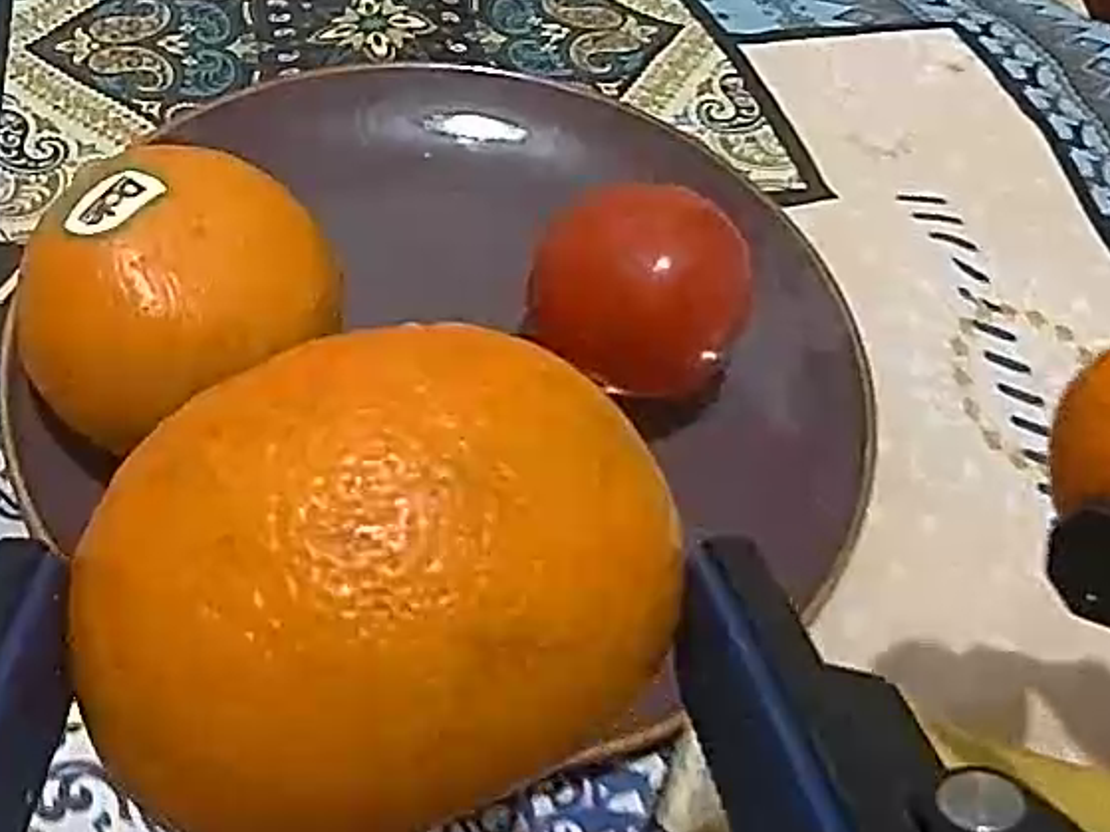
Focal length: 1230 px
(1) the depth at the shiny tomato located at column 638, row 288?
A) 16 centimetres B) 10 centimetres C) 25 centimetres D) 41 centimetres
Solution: C) 25 centimetres
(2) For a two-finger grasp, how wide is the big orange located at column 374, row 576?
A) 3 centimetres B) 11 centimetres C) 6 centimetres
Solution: C) 6 centimetres
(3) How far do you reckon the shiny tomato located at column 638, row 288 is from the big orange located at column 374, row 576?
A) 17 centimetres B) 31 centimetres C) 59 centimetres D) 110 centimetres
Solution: A) 17 centimetres
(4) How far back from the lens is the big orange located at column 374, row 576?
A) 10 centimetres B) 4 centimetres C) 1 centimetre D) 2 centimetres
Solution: A) 10 centimetres
